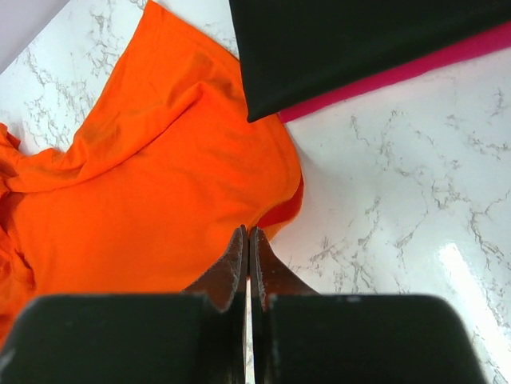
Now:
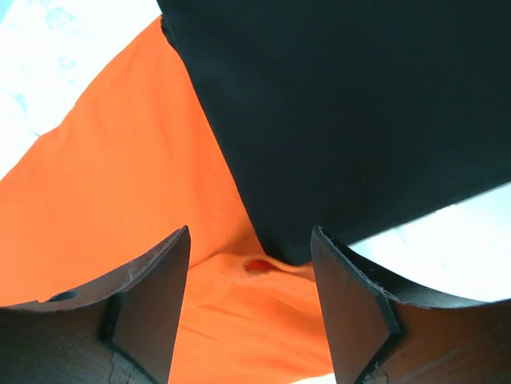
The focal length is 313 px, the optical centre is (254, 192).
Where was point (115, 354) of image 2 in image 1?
on the gripper
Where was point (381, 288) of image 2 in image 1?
on the gripper
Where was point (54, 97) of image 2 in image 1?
[127, 17]
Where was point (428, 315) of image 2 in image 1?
on the gripper
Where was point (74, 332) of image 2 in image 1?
on the gripper
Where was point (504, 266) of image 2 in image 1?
[425, 150]
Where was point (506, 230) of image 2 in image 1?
[431, 123]
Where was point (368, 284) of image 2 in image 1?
on the gripper
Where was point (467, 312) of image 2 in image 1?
on the gripper
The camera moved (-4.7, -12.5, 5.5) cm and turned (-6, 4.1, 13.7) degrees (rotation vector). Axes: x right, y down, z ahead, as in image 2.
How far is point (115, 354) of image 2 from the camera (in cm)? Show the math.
In image 1: it moves with the camera, so can't triangulate
Depth by eye ≈ 7.0 cm
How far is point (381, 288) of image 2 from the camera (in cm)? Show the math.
In image 1: it moves with the camera, so can't triangulate
Depth by eye ≈ 7.9 cm
